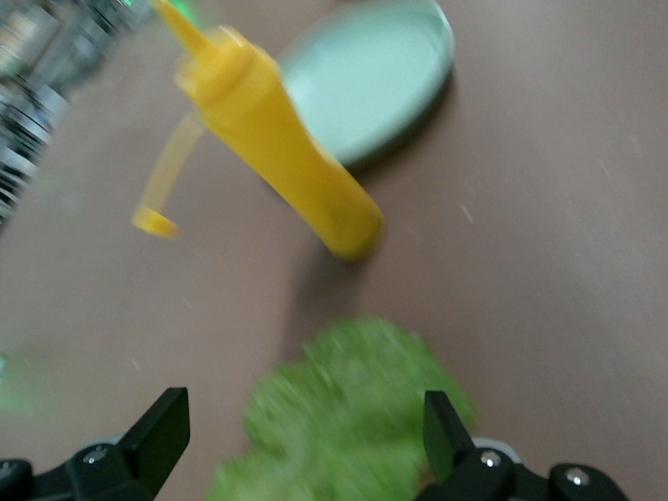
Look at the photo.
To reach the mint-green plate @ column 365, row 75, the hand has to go right.
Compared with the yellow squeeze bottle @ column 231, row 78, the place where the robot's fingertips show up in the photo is lower.
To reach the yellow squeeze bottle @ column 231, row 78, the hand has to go left.
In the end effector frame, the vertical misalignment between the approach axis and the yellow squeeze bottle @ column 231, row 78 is 0.133 meters up.
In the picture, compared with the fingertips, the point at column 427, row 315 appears higher.
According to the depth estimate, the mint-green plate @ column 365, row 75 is 0.372 meters from the camera.
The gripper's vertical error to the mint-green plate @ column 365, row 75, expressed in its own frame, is 0.197 meters up.
